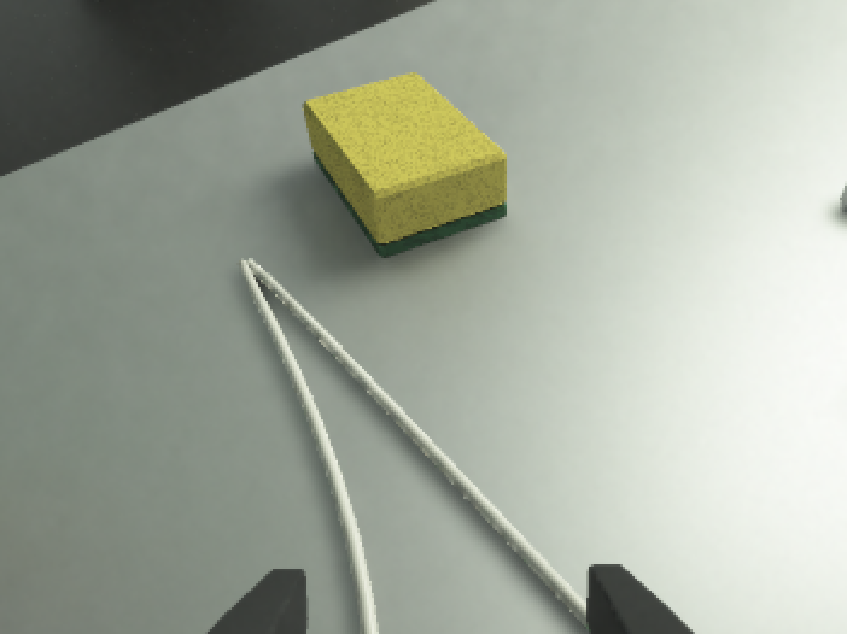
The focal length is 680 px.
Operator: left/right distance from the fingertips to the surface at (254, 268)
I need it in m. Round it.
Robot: Estimate: 0.07 m to the left.
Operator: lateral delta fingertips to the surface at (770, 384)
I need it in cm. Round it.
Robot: Close to 10 cm to the right.
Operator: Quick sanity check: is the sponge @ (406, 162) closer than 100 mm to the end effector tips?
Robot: no
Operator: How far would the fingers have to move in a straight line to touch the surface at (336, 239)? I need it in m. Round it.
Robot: Something like 0.17 m.
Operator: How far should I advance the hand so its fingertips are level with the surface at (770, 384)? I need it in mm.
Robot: Approx. 70 mm.
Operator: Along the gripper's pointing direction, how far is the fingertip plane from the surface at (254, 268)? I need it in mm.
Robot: 130 mm ahead.
